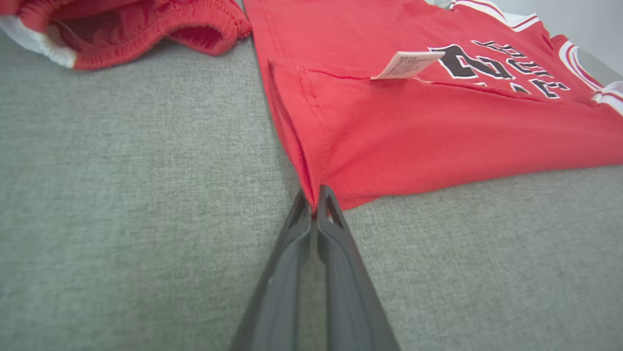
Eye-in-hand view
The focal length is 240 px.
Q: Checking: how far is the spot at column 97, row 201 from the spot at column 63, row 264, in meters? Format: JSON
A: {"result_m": 0.022}
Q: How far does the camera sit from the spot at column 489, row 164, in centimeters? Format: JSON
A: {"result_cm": 12.7}
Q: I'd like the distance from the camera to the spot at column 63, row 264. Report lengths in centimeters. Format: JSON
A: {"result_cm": 7.2}
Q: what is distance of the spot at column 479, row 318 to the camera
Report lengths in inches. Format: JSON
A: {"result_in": 3.6}
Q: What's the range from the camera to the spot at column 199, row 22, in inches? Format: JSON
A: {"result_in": 4.5}
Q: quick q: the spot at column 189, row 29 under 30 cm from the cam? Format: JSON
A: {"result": true}
